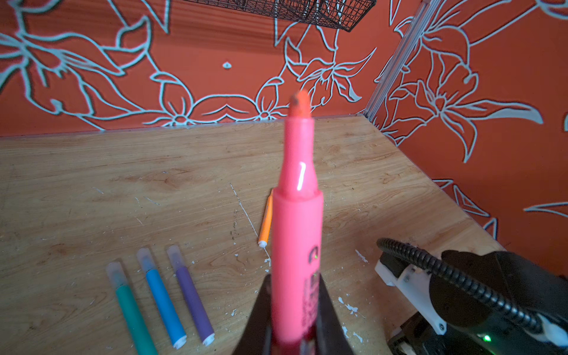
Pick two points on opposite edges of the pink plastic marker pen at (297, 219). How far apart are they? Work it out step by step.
True size ≈ 1.4 cm
Edges: (272, 219), (322, 220)
Size in pixels = √((322 - 272)² + (220 - 219)²) = 50 px
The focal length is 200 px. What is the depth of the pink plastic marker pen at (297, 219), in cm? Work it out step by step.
Distance = focal length · true size / size in pixels = 200 · 1.4 / 50 = 5.6 cm
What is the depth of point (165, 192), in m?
0.369
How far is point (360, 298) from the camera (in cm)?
32.7
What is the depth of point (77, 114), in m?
0.411
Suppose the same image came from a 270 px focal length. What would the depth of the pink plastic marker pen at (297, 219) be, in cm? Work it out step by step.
Distance = focal length · true size / size in pixels = 270 · 1.4 / 50 = 7.6 cm
